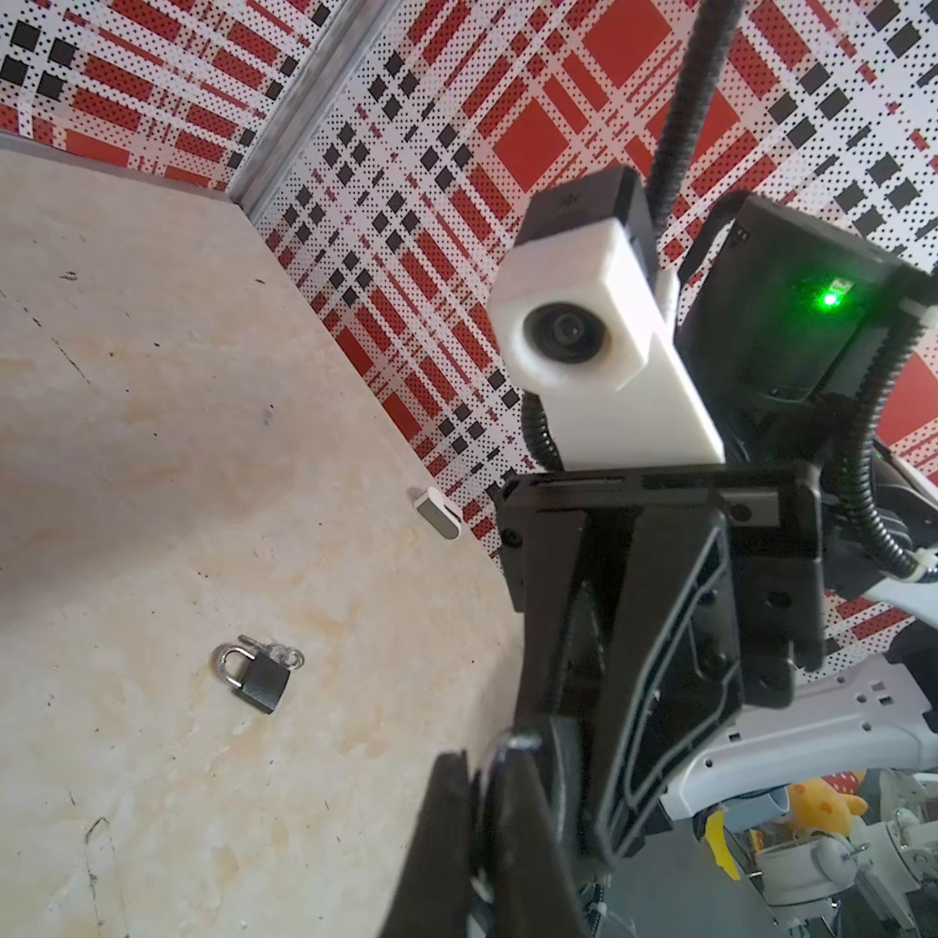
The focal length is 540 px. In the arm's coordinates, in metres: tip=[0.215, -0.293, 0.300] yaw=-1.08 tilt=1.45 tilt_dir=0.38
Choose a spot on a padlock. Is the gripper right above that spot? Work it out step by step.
Padlock: at (259, 685)
Spot straight below the gripper: below the image
Gap right in the image ≈ 0.052 m
Gap up in the image ≈ 0.184 m
Image right, in the arm's axes = (cos(yaw), sin(yaw)) = (cos(-1.08), sin(-1.08)) = (0.471, -0.882)
Image up, in the arm's axes = (-sin(yaw), cos(yaw)) = (0.882, 0.471)
Move = gap right × image right + gap up × image up = 0.052 × (0.471, -0.882) + 0.184 × (0.882, 0.471) = (0.187, 0.041) m
Target = tip + move = (0.215, -0.293) + (0.187, 0.041) = (0.402, -0.252) m
Length of the move = √(0.187² + 0.041²) = 0.191 m
Lined up (within 0.02 m)? 0.191 ≥ 0.02, so no
